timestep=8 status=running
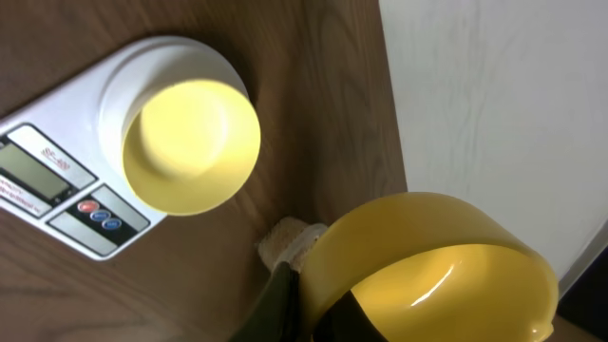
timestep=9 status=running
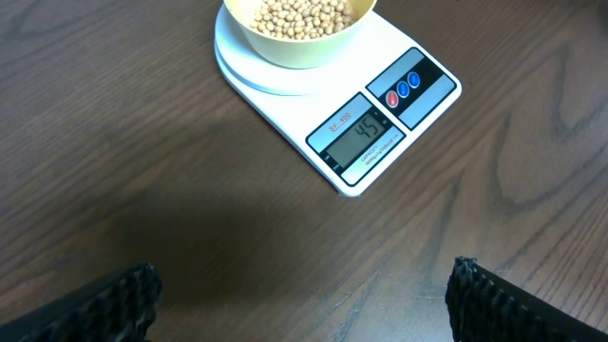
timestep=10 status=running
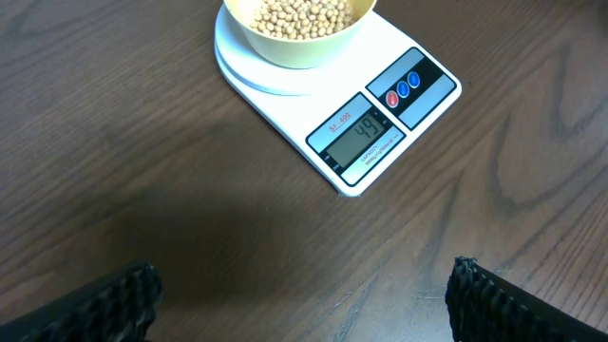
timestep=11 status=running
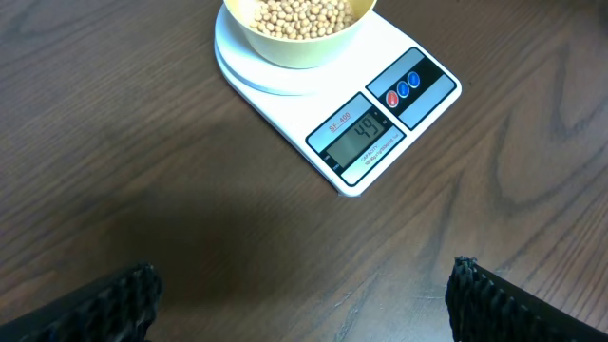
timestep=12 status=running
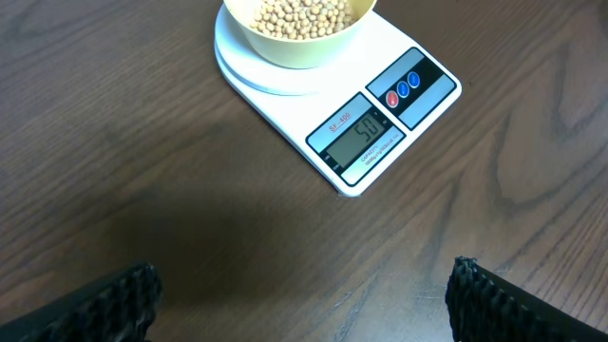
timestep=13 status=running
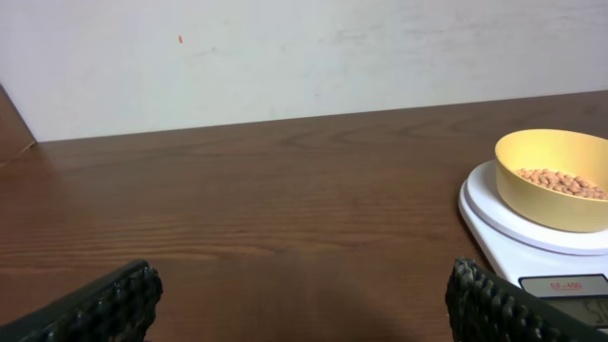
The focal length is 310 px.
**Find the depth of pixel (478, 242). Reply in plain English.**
From the viewpoint of this photo, pixel (478, 242) is 29.2 cm away.

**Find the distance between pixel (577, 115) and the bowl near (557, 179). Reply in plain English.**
The real-world distance between pixel (577, 115) and the bowl near (557, 179) is approximately 33.9 cm.

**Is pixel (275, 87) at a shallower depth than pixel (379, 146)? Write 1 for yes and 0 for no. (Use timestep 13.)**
0

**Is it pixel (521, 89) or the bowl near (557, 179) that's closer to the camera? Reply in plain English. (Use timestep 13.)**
Looking at pixel (521, 89) and the bowl near (557, 179), the camera sits closer to the bowl near (557, 179).

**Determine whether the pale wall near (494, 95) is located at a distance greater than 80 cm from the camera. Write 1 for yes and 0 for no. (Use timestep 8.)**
0

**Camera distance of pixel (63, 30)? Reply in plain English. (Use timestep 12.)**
The camera sees pixel (63, 30) at a depth of 32.2 cm.

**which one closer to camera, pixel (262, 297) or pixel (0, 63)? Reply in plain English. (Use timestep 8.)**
Depth-wise, of pixel (262, 297) and pixel (0, 63), the nearer is pixel (262, 297).

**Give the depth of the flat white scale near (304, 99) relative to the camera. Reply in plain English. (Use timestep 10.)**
The flat white scale near (304, 99) appears at a camera distance of 25.9 cm.

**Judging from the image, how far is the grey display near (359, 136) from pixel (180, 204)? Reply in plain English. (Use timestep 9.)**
The real-world distance between the grey display near (359, 136) and pixel (180, 204) is approximately 15.6 cm.

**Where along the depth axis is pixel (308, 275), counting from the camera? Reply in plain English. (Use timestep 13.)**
Pixel (308, 275) appears at a camera distance of 28.8 cm.

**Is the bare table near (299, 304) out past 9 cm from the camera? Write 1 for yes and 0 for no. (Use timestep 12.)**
1

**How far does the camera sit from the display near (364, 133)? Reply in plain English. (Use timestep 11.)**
The display near (364, 133) lies at roughly 25.4 cm from the camera.

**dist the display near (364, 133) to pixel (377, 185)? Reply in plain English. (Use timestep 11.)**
The vector from the display near (364, 133) to pixel (377, 185) has a length of 4.4 cm.

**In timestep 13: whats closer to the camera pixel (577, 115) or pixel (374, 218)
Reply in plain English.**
Of the two, pixel (577, 115) and pixel (374, 218), the one nearest the camera is pixel (374, 218).

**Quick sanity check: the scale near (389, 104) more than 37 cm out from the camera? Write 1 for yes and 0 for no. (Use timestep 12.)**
0

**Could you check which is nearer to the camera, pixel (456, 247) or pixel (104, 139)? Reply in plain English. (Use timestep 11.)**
Weighing pixel (456, 247) against pixel (104, 139) for camera distance, the nearer is pixel (456, 247).

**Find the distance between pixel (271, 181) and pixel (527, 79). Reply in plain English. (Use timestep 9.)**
The estimated distance from pixel (527, 79) to pixel (271, 181) is 26.4 cm.

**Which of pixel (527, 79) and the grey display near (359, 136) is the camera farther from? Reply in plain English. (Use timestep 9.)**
Comparing pixel (527, 79) with the grey display near (359, 136), the object at greater depth is pixel (527, 79).

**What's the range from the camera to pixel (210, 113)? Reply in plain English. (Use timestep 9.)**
The camera is separated from pixel (210, 113) by 28.2 cm.

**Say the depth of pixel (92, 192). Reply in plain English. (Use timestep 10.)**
From where the picture was taken, pixel (92, 192) is about 25.5 cm away.

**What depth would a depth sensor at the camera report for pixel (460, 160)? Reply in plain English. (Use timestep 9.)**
The distance from the camera to pixel (460, 160) is 26.3 cm.

